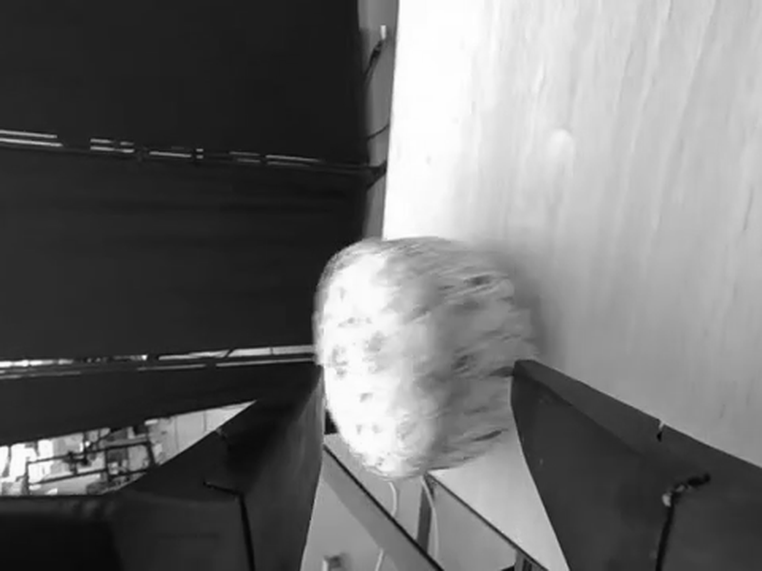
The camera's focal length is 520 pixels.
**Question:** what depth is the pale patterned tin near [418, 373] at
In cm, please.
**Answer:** 11.3 centimeters

